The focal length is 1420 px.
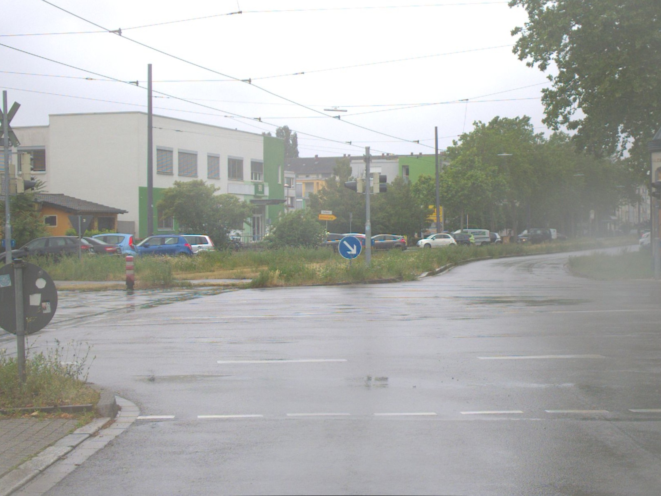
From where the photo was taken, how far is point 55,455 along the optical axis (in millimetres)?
9200

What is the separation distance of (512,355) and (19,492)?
28.7 feet

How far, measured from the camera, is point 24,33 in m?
9.25

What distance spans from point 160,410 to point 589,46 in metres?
45.3

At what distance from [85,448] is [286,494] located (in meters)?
2.15

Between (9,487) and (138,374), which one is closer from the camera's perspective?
(9,487)

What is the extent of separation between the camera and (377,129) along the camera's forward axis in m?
36.0

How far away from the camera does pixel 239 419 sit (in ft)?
35.7

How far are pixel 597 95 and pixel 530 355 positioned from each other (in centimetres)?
4256

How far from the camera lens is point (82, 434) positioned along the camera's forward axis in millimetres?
10151

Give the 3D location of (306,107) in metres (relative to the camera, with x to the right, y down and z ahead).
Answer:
(-0.61, -3.52, 35.72)

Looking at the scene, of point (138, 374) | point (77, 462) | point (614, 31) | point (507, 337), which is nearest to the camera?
point (77, 462)

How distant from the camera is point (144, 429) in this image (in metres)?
10.5

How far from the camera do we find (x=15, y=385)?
37.1ft

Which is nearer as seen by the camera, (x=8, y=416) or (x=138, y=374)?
(x=8, y=416)

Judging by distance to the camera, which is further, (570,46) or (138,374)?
(570,46)

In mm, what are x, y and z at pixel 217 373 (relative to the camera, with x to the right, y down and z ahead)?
(-1157, 1268, 14431)

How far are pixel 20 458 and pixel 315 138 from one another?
27.2 meters

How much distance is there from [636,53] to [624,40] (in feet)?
2.36

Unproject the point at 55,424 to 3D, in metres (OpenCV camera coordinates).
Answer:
(-2.05, 1.31, 10.58)

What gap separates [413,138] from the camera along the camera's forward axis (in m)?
35.9

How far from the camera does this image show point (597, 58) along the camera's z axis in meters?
52.5

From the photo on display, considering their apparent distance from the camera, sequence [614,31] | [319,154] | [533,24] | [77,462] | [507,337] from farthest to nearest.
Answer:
[533,24] → [614,31] → [319,154] → [507,337] → [77,462]
